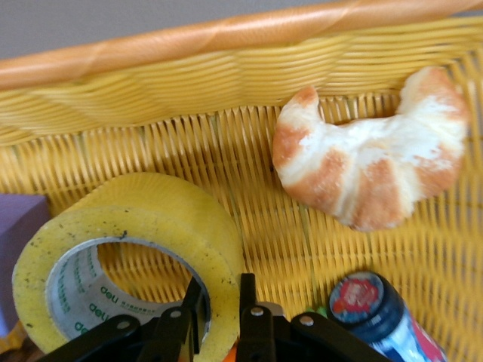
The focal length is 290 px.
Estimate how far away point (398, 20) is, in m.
0.110
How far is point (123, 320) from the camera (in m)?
0.109
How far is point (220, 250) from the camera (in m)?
0.138
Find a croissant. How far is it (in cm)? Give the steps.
Position in the image: (370, 165)
Edges: (275, 170), (466, 137)
Size in pixels = √((466 - 275)² + (170 - 137)²) = 194 px
Actual size ≈ 9.4 cm
Distance = focal length · actual size / size in pixels = 290 · 9.4 / 194 = 14.1 cm
